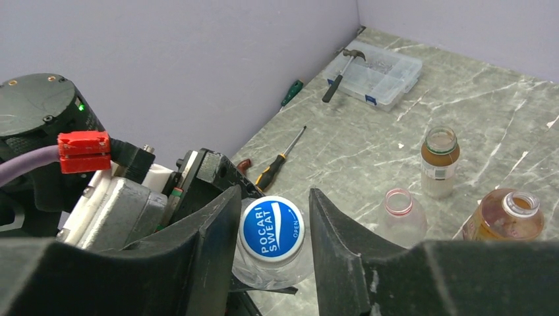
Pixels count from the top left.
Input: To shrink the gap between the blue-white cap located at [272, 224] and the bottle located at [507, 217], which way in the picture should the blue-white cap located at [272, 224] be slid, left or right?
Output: right
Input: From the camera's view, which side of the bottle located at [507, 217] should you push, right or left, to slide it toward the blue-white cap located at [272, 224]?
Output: right
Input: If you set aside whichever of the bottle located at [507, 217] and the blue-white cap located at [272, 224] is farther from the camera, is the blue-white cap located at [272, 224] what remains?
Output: yes
